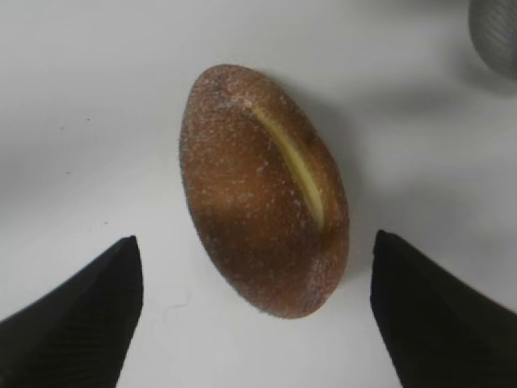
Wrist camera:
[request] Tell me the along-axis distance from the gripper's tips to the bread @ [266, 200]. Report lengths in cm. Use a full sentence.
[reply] Projected onto the approach axis, the distance from the fingertips to the bread @ [266, 200] comes to 2.6 cm.
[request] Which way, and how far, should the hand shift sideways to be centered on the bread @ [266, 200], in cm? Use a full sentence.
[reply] The off-center distance of the bread @ [266, 200] from the gripper centerline is 0.4 cm to the right.
